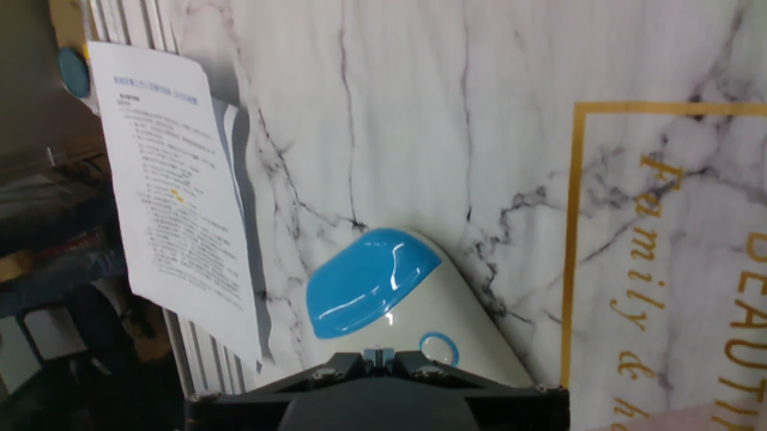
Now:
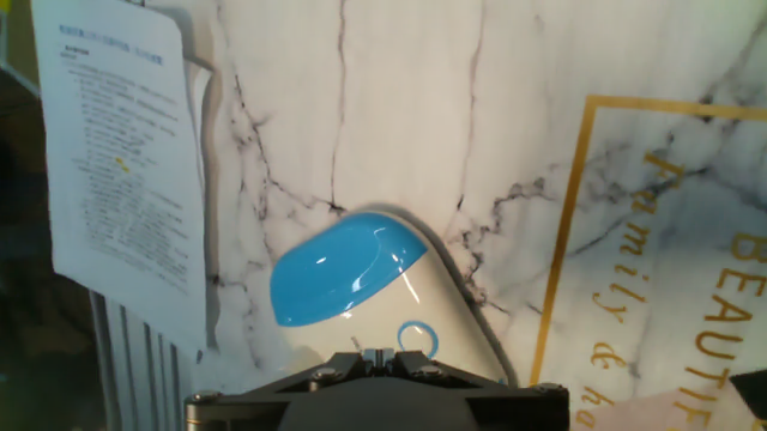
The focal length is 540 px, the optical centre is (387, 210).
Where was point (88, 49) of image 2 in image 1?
[138, 96]
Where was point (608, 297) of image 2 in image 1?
[625, 304]
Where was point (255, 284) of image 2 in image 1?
[297, 298]
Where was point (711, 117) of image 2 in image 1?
[702, 116]
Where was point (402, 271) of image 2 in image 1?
[418, 282]
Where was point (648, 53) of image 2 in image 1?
[630, 54]
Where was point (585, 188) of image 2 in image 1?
[586, 195]
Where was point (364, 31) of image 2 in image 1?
[362, 56]
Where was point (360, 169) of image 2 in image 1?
[375, 187]
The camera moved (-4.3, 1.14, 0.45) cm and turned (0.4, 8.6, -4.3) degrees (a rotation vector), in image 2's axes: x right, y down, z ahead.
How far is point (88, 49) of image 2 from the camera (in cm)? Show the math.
Match in image 1: (138, 96)
Lens distortion: small
Corrected for the turn = (138, 96) rotated by (-0.4, -8.6, 4.3) degrees = (42, 67)
Shift in x = 42 − 88 = -46 px
Pixels from centre = 42 − 387 = -345 px
Depth = (focal length × move right − pixels from centre × move ahead) / shift = (540 × (-4.3) − (-345) × 0.45) / (-46) = (-2322 − (-155.25)) / (-46) = -2166.75 / (-46) = 47.1 cm
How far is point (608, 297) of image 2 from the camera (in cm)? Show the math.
Match in image 1: (625, 304)
Lens distortion: small
Corrected for the turn = (625, 304) rotated by (-0.4, -8.6, 4.3) degrees = (527, 317)
Shift in x = 527 − 608 = -81 px
Pixels from centre = 527 − 387 = 140 px
Depth = (focal length × move right − pixels from centre × move ahead) / shift = (540 × (-4.3) − 140 × 0.45) / (-81) = (-2322 − 63) / (-81) = -2385 / (-81) = 29.4 cm
